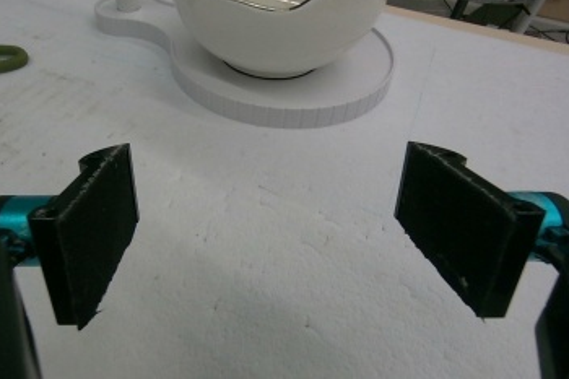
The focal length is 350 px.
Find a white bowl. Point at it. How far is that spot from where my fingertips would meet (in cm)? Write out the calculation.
Where the fingertips would meet: at (266, 204), depth ≈ 11.2 cm
White bowl: at (278, 31), depth ≈ 18.5 cm
Ahead = object depth - fingertip depth = 18.5 - 11.2 = 7.3 cm
Right of the fingertips ≈ 1.2 cm
Down from the fingertips ≈ -8.6 cm
Total distance = sqrt(ahead^2 + right^2 + down^2) = sqrt(7.3^2 + 1.2^2 + (-8.6)^2) = 11.3 cm
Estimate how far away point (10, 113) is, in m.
0.23
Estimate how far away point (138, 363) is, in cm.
12.9
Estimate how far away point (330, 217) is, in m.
0.18
